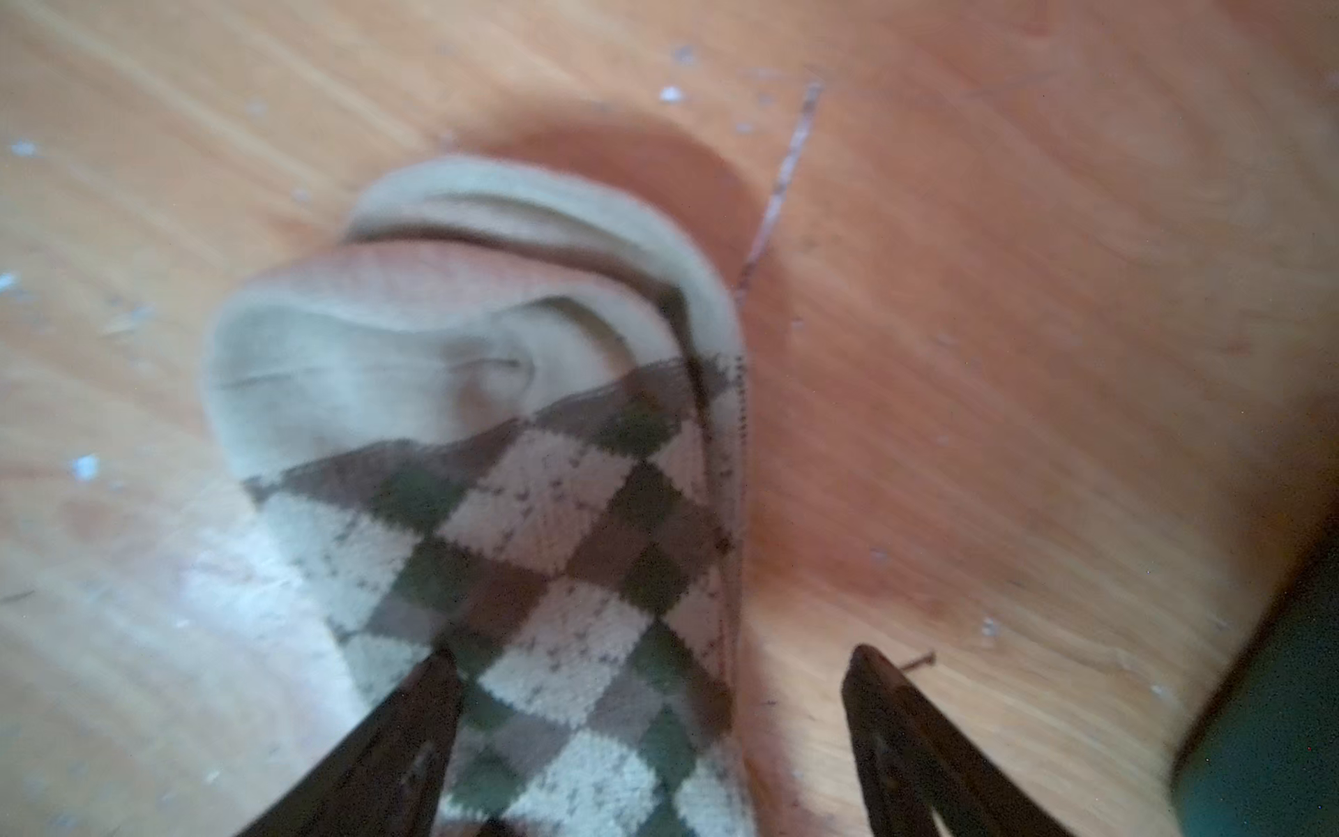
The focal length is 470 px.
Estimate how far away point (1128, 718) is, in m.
0.131
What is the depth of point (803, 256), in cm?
10.1
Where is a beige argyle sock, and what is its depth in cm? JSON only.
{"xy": [476, 385], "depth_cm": 9.1}
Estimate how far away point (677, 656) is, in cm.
9.7
